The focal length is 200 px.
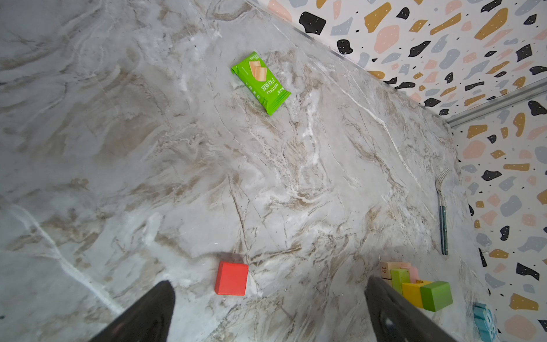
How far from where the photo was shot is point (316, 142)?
1.131ft

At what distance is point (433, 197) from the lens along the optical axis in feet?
1.69

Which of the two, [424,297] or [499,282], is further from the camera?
[499,282]

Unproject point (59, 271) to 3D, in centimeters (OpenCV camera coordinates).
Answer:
(-17.7, 7.7, 15.7)

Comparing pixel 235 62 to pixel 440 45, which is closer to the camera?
pixel 235 62

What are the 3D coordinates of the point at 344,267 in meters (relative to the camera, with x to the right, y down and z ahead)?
(0.113, 0.145, 0.309)

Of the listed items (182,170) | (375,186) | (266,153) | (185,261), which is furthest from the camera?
(375,186)

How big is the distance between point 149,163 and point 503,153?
0.95 m

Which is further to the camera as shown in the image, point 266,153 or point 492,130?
point 492,130

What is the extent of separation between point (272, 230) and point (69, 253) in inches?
7.81

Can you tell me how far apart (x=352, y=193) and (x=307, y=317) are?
20.2 centimetres

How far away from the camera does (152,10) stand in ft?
0.83

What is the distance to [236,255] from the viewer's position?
230mm

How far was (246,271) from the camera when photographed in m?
0.22

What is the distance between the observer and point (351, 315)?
0.29 meters

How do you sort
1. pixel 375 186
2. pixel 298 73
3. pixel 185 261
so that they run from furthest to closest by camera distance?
pixel 375 186 → pixel 298 73 → pixel 185 261

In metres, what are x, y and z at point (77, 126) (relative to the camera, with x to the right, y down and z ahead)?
(-0.187, -0.039, 0.187)

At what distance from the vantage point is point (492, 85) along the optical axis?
0.59m

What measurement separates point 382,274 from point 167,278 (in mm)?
346

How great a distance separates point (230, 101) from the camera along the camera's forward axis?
0.912 ft

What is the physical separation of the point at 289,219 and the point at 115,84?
253mm

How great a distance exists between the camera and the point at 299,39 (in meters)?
0.39

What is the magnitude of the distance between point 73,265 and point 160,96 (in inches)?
6.86
